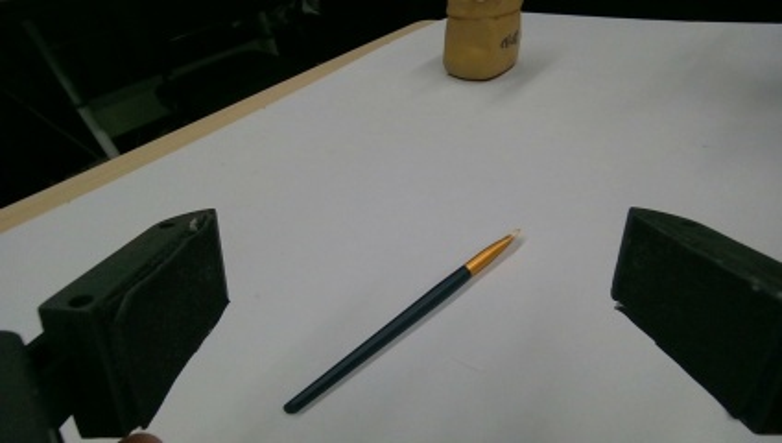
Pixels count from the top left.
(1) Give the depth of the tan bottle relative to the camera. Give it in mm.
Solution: 381
